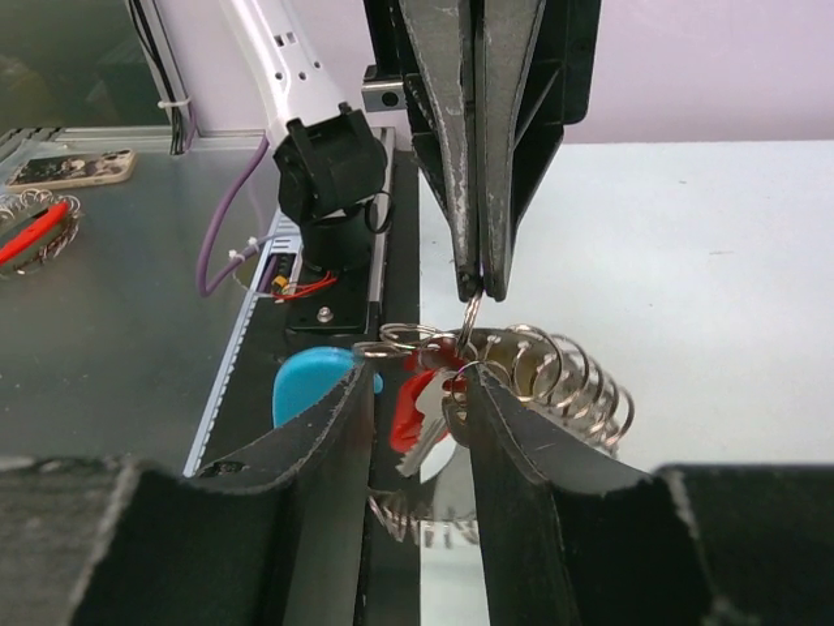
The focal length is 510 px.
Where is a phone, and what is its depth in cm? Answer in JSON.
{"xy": [106, 168], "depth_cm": 64.8}
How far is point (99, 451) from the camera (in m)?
0.366
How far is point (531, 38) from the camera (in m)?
0.128
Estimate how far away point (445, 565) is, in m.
0.310
